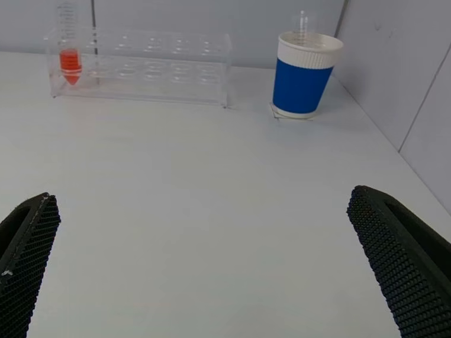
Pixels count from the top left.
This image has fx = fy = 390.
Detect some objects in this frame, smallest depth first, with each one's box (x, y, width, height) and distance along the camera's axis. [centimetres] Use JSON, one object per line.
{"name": "blue paper cup", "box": [273, 31, 70, 88], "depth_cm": 45.5}
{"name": "clear plastic tube", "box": [57, 1, 25, 84], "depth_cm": 49.3}
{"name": "clear plastic tube", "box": [294, 10, 15, 36], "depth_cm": 62.1}

